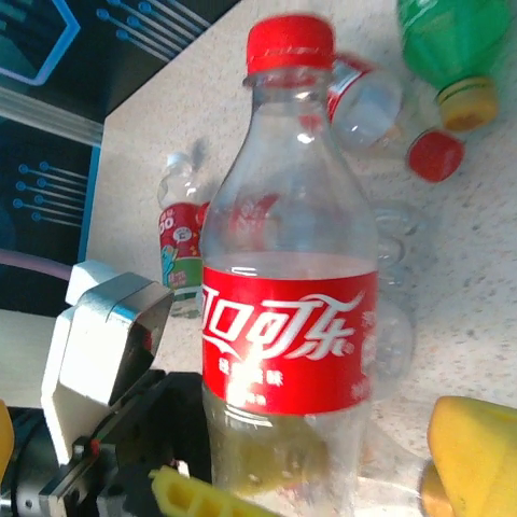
**To help someone find the Coca-Cola bottle at (289, 234), should I tell them to look right of the green bottle at (451, 37) in the image? Answer in JSON.**
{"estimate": "no"}

**If the Coca-Cola bottle at (289, 234) is tapped gently on its left side as the camera sees it, so it shifts a bit, are the green bottle at (451, 37) and the Coca-Cola bottle at (289, 234) further apart or closer together afterwards? Answer in JSON.**
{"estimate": "closer together"}

**Advising a photographer using on-camera flash on two matching objects: which risks being overexposed, the green bottle at (451, 37) or the Coca-Cola bottle at (289, 234)? Answer in JSON.**
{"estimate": "the Coca-Cola bottle"}

